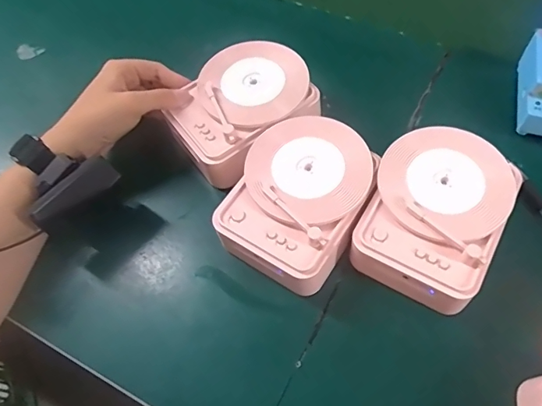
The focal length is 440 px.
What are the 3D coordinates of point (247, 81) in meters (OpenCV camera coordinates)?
(-0.021, -0.112, 0.405)

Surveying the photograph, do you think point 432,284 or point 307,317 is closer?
point 432,284

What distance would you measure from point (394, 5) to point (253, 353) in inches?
26.65

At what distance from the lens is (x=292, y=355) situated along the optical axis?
32.9 cm

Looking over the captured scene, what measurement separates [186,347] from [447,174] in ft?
0.805

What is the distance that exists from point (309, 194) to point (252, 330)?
11.7cm

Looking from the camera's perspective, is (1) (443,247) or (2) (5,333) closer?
(1) (443,247)

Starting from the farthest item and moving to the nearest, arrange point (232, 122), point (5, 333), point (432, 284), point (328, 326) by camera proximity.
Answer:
point (5, 333) → point (232, 122) → point (328, 326) → point (432, 284)

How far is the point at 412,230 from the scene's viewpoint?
1.044ft

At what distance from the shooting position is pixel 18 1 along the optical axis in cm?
81.1

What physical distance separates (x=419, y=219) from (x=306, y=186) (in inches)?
3.59

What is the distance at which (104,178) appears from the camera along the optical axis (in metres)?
0.354

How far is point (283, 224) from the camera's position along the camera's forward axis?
333mm

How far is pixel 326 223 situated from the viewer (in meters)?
0.327

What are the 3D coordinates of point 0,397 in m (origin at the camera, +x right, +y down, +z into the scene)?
(-0.577, 0.416, 0.978)

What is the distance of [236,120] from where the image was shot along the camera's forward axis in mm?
383

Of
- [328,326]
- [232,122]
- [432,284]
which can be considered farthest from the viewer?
[232,122]

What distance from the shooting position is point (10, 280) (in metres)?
0.360

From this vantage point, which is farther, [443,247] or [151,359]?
[151,359]

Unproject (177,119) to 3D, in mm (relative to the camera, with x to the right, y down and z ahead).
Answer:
(-84, -75, 400)

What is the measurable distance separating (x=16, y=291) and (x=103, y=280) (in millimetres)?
65

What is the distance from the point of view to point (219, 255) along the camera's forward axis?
375mm

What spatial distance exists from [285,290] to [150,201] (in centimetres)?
15.0
